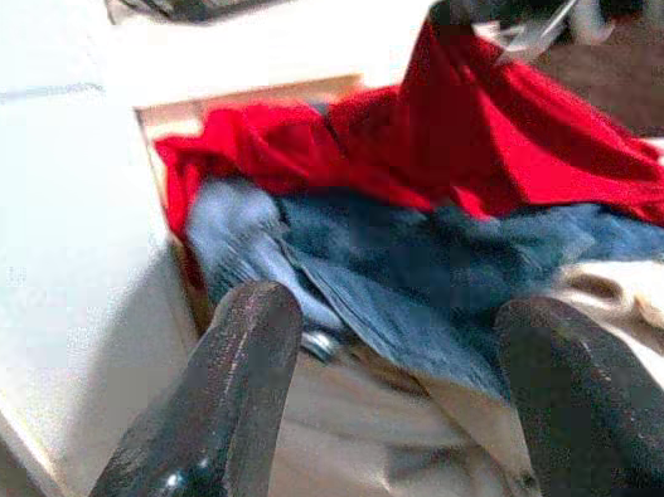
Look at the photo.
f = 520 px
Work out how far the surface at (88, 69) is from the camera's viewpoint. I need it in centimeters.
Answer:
It's about 25.3 centimeters away.
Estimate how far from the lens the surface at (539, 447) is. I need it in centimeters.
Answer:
Around 8.4 centimeters.
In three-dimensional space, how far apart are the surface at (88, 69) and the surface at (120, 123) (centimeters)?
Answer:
It's about 3.0 centimeters.
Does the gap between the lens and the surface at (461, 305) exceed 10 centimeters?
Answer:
yes
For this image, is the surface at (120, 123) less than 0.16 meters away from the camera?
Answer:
no
